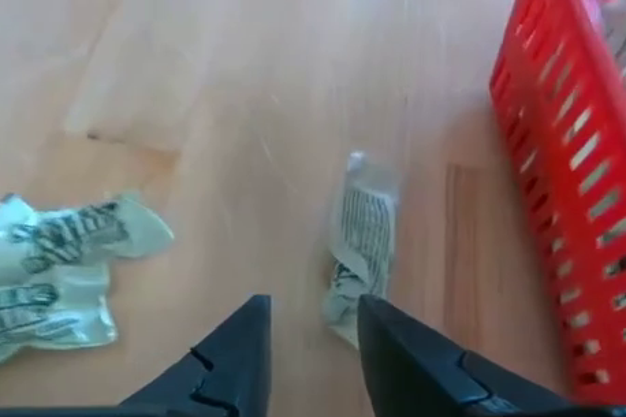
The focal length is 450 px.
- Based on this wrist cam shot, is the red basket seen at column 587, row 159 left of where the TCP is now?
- no
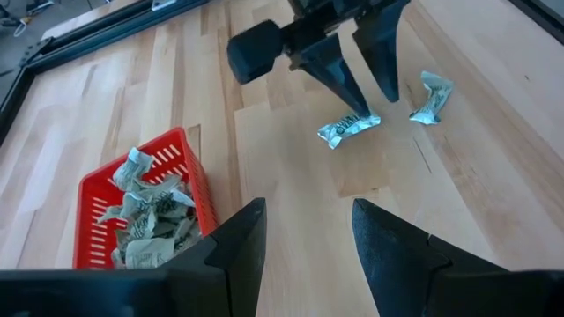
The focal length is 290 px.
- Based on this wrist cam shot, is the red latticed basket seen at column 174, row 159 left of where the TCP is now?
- yes
